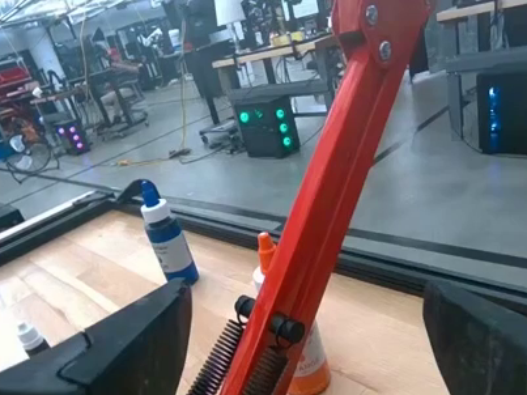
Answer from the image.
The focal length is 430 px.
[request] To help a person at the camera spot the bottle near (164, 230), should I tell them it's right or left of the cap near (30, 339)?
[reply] right
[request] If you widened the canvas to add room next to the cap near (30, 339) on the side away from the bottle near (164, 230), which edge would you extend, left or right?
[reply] left
